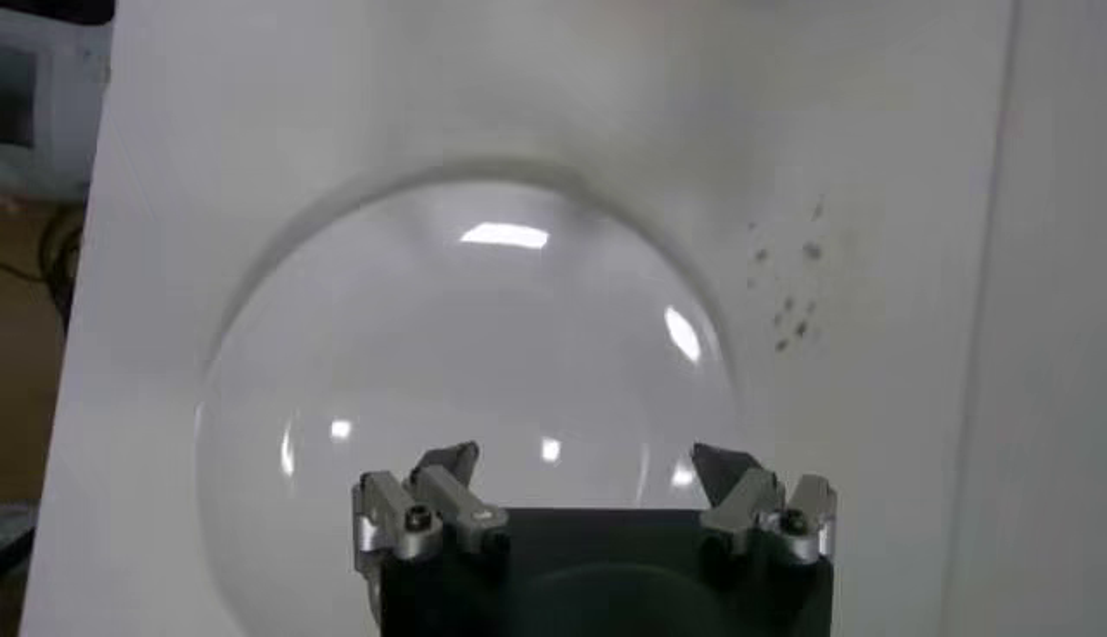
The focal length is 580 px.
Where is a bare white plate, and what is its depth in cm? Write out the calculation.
Position in the image: (466, 366)
Opposite edges: (199, 482), (694, 291)
Apparent size = √((694 − 199)² + (482 − 291)²) = 531 px
Actual size ≈ 30.6 cm
Depth = focal length × actual size / apparent size = 580 × 30.6 / 531 = 33.4 cm
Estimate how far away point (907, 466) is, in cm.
42.7
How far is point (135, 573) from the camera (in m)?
0.309
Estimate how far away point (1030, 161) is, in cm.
44.3
